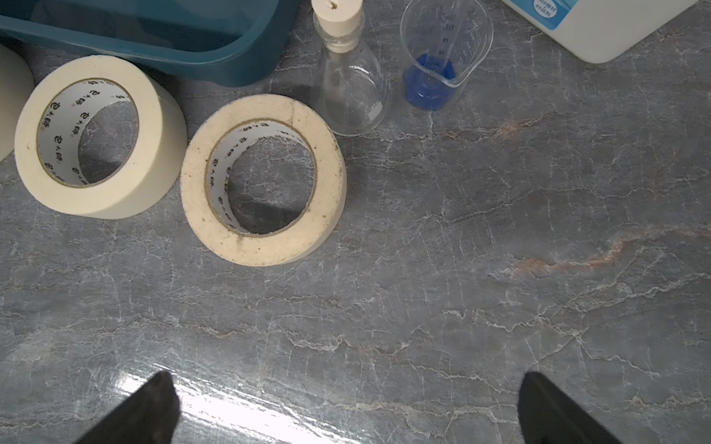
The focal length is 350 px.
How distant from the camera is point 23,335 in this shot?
0.276 meters

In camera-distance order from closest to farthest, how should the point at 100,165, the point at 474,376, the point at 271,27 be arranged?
the point at 271,27 → the point at 474,376 → the point at 100,165

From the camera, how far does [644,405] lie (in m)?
0.256

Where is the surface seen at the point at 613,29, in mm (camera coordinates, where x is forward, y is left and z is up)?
(235, -177, 124)

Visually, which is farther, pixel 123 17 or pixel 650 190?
pixel 123 17

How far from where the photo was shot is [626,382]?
25.8cm

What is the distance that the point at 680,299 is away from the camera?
26.2 cm

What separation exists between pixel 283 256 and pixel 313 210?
0.115ft

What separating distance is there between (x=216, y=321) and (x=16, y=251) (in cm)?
18.2

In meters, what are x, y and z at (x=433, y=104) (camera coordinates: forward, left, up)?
(0.264, -0.060, 0.086)

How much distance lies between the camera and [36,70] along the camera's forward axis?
0.976 ft

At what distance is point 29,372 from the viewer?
10.75 inches

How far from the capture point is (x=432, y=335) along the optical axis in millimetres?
265

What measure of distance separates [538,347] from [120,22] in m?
0.424

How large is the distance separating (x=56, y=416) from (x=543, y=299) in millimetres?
375

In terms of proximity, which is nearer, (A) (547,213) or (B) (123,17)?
(A) (547,213)

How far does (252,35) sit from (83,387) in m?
0.277

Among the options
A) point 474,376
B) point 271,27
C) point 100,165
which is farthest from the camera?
point 100,165

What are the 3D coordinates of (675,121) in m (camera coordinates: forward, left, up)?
(0.274, -0.248, 0.074)

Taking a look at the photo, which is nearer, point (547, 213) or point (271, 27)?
point (271, 27)

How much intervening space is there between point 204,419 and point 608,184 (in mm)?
345

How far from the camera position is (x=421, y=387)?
0.262m

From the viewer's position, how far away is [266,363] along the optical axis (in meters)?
0.267
